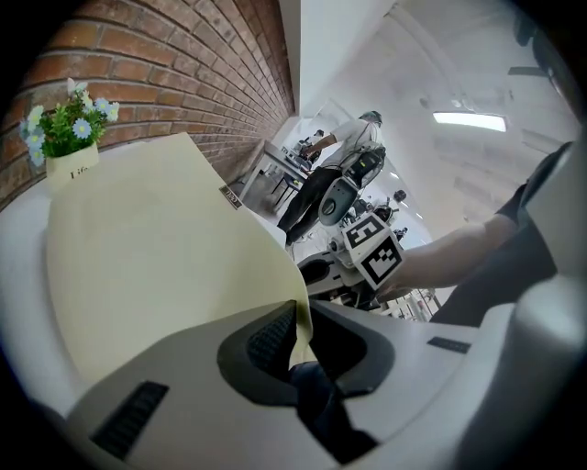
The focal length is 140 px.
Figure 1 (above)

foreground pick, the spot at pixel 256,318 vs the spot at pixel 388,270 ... the spot at pixel 256,318
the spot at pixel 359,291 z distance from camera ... 17.0 centimetres
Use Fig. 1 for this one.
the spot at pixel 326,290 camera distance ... 18.2 centimetres
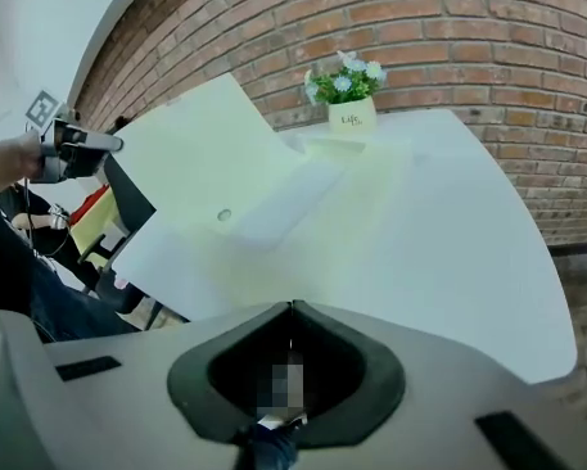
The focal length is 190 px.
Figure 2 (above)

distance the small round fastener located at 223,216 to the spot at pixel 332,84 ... 37.2 centimetres
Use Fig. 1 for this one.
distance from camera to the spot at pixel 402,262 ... 16.3 centimetres
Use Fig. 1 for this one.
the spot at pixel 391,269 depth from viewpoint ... 16.4 centimetres
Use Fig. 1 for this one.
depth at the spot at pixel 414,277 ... 18.1 centimetres
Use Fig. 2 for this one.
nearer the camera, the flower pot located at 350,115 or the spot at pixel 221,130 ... the spot at pixel 221,130
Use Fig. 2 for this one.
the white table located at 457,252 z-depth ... 17.9 centimetres
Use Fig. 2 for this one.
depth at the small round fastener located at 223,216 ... 35.1 centimetres
